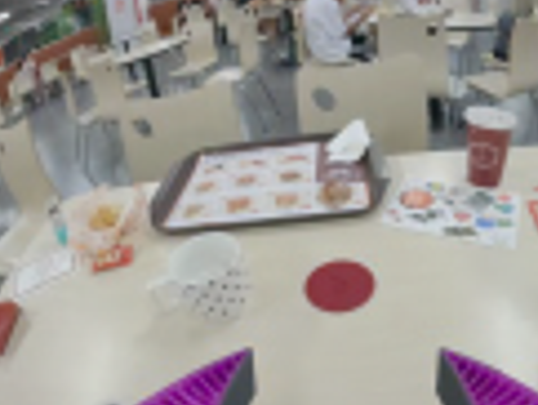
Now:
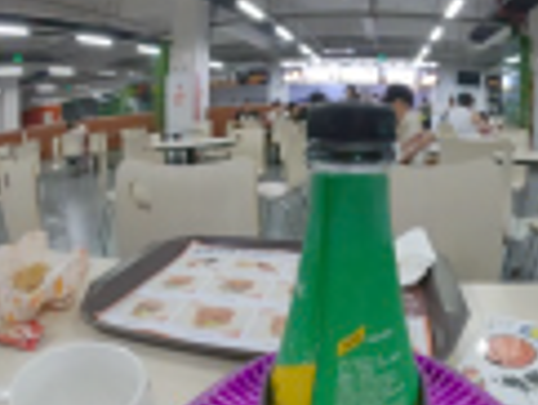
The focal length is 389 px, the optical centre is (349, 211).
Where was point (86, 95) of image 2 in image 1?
[25, 29]
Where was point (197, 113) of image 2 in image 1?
[139, 14]
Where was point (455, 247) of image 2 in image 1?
[390, 124]
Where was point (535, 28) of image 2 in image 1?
out of view
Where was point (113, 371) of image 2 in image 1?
[214, 246]
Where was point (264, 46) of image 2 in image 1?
out of view
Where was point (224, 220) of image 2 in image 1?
[214, 129]
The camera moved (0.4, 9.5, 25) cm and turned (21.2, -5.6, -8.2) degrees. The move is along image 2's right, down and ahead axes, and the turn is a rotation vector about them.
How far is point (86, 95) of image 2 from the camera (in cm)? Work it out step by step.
Same point in image 1: (25, 29)
Lens distortion: too large to triangulate
Estimated depth ~ 581.1 cm
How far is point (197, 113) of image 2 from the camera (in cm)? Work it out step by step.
Same point in image 1: (139, 14)
Lens distortion: too large to triangulate
Estimated depth ~ 538.0 cm
